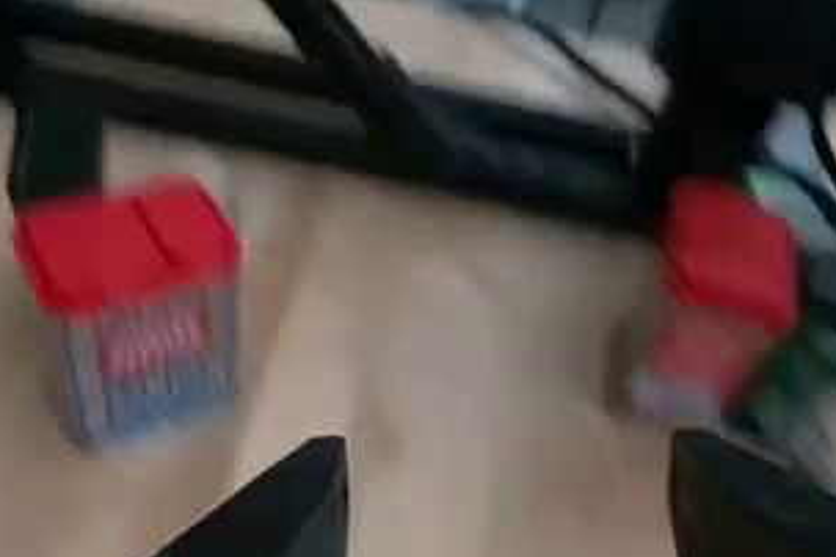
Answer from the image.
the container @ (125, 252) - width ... 5.9 centimetres
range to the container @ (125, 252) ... 28.2 centimetres
